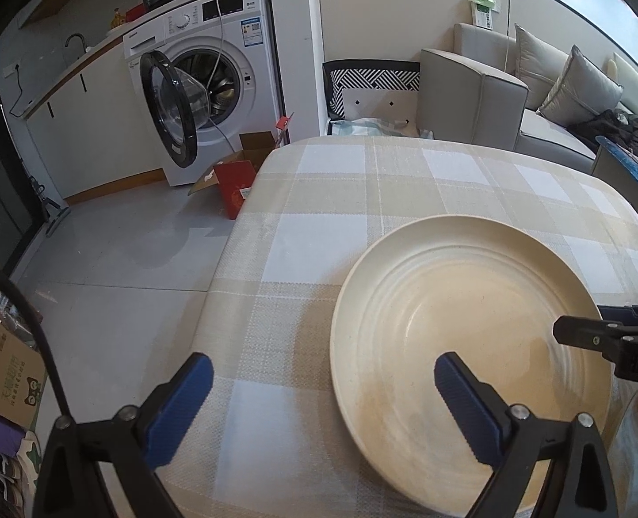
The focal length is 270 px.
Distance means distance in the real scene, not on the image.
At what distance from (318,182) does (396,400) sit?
0.217 m

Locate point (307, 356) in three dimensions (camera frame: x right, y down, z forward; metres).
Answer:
(-0.007, 0.057, 0.152)

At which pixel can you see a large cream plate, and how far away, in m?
[460,301], 0.167 m

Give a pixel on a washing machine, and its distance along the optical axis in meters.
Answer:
[204, 71], 0.773 meters

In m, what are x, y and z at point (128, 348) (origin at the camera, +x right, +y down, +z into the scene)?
(-0.582, 0.260, 0.640)

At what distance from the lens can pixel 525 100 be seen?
560 millimetres

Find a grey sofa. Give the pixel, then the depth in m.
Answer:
[504,93], 0.567 m

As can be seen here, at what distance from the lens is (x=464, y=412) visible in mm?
75

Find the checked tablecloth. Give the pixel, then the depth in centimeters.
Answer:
[310,230], 22.4 centimeters

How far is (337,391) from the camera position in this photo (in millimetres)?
111

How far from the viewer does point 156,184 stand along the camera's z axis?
1.258 metres

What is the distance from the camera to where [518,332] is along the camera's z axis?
5.71 inches

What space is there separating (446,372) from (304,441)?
0.266 feet

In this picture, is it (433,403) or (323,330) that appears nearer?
(433,403)

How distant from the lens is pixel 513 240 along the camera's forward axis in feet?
0.566

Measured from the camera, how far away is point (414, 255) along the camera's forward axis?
0.190 metres

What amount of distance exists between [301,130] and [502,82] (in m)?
0.770

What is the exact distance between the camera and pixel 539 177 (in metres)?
0.280

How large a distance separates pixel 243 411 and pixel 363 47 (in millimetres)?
1590

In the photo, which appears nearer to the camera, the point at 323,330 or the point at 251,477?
the point at 251,477

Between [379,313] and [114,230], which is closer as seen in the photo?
[379,313]
